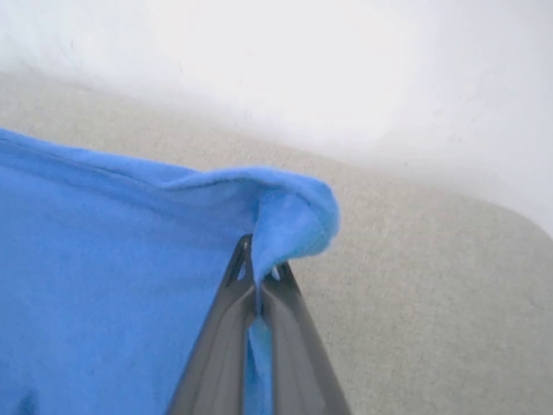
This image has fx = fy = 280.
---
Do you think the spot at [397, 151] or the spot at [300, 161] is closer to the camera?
The spot at [300, 161]
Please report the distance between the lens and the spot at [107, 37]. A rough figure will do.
456 millimetres
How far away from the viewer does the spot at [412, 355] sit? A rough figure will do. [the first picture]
243 millimetres
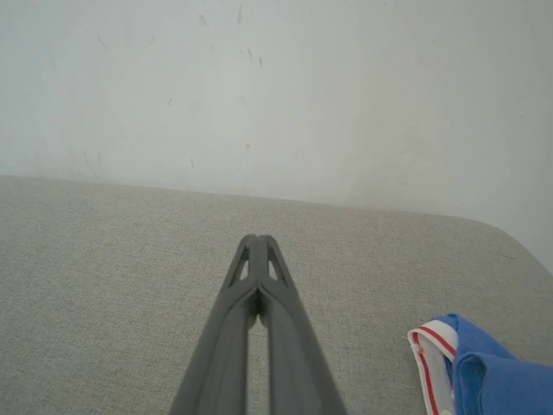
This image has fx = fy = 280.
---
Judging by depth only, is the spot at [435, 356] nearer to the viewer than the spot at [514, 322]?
Yes
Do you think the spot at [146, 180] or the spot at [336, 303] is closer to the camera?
The spot at [336, 303]
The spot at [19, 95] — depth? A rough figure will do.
600 millimetres
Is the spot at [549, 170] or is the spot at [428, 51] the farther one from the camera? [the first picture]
The spot at [549, 170]
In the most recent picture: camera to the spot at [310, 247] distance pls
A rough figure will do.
349 millimetres
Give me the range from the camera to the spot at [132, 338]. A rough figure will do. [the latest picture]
227 millimetres
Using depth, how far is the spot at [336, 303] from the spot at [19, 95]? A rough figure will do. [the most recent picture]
807 millimetres
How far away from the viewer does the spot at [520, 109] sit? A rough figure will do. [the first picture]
361 millimetres
